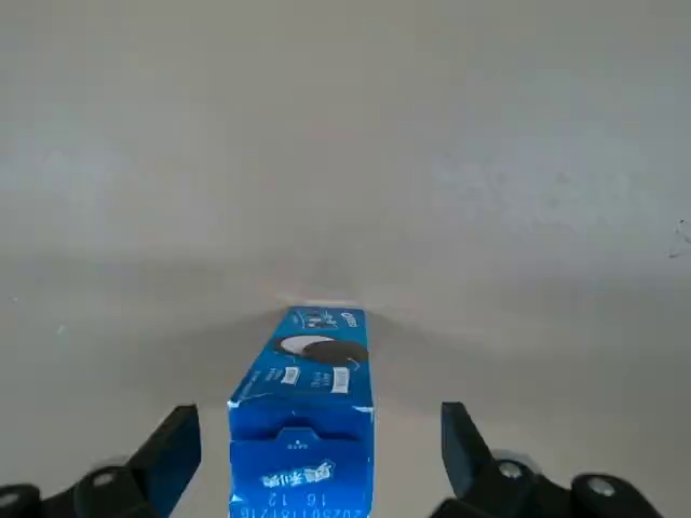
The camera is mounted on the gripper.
How far away from the viewer does the point at <243, 253> sit? Report lengths in centimeters. Number only. 34.0
How far does the point at <272, 70> sit from the point at <613, 24>? Report lengths in centimeters. Number only. 26.7
Give the depth of the point at <613, 24> relative to the camera. Report lengths in centimeters. Number only. 32.1
